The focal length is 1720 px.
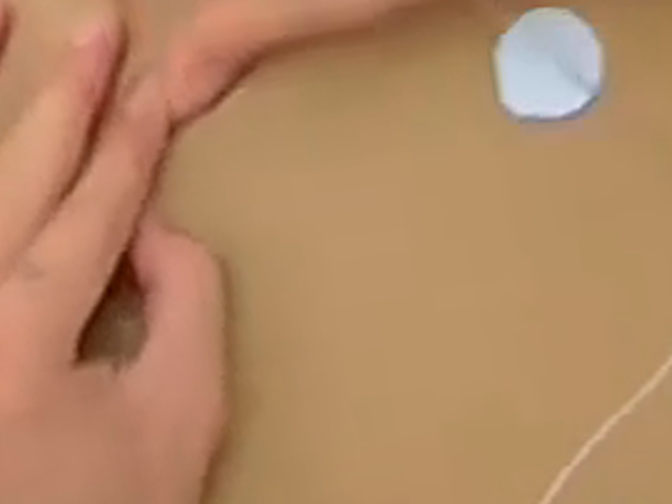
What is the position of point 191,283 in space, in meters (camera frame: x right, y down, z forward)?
(-0.033, 0.007, 0.398)

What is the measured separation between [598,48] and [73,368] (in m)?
0.15

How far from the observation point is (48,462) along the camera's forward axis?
0.37 meters

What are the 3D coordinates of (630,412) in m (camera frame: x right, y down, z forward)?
(0.075, 0.041, 0.433)

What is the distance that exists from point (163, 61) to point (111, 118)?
0.02 m

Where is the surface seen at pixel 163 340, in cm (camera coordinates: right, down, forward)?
(-3.8, 2.0, 38.9)

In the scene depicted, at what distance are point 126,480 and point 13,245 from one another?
0.06 meters

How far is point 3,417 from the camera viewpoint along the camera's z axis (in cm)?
36.3

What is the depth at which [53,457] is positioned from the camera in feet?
1.21

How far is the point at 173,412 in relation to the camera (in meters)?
0.38

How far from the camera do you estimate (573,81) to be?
1.400 feet

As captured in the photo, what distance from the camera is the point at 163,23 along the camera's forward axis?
16.21 inches

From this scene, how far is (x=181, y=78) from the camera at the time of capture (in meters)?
0.41

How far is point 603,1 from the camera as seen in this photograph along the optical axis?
428 mm

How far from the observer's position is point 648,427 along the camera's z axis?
432 millimetres
